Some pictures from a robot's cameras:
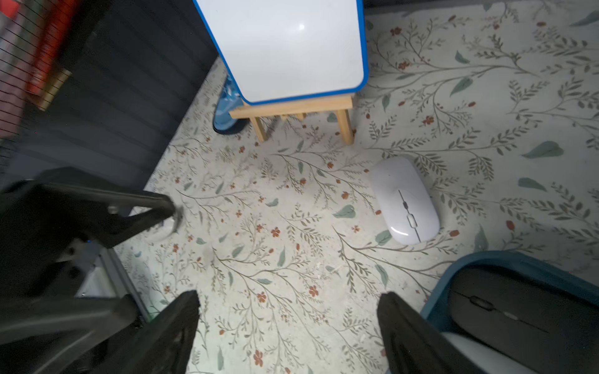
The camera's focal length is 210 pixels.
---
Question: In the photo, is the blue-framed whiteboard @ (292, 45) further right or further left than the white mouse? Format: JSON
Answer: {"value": "left"}

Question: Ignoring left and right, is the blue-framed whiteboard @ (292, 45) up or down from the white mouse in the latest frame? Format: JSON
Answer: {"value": "up"}

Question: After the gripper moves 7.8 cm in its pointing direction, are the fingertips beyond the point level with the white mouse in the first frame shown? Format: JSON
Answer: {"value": false}

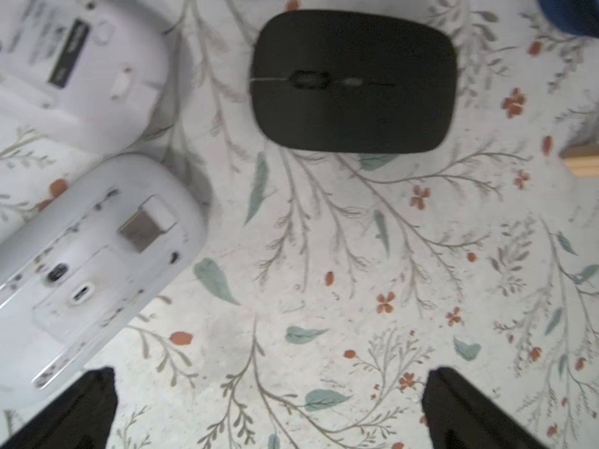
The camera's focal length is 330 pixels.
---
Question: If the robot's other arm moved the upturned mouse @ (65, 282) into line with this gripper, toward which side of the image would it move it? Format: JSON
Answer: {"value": "right"}

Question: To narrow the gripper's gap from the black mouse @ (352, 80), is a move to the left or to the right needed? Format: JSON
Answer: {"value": "right"}

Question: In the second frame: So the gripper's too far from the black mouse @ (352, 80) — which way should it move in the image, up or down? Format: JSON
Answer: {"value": "up"}

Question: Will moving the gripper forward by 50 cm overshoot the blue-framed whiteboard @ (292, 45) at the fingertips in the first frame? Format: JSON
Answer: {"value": true}

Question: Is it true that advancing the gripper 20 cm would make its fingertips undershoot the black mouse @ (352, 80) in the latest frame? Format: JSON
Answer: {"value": false}

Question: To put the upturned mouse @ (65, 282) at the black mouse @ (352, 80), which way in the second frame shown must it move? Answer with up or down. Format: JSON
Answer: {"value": "up"}

